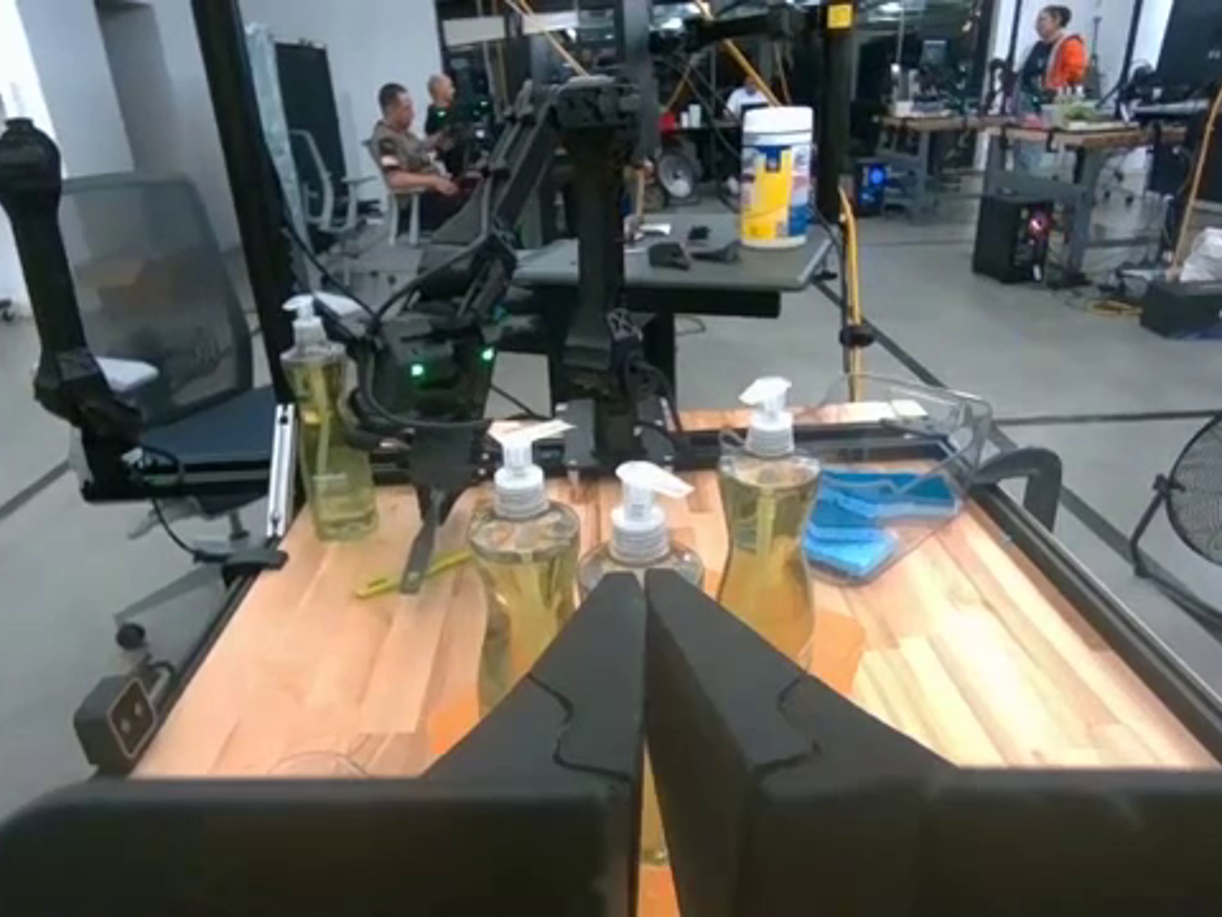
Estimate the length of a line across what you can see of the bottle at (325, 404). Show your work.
Actual size ≈ 24.8 cm
Endpoints: (307, 297), (348, 538)
Apparent size = √((348 − 307)² + (538 − 297)²) = 244 px
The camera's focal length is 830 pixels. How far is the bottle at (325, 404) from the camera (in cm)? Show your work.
Distance from the camera = focal length × actual size ÷ apparent size = 830 × 24.8 ÷ 244 = 84.4 cm
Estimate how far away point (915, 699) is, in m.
0.592
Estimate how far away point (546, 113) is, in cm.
75.8
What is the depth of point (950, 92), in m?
5.651
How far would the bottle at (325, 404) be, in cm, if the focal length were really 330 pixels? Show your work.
Distance from the camera = focal length × actual size ÷ apparent size = 330 × 24.8 ÷ 244 = 33.5 cm
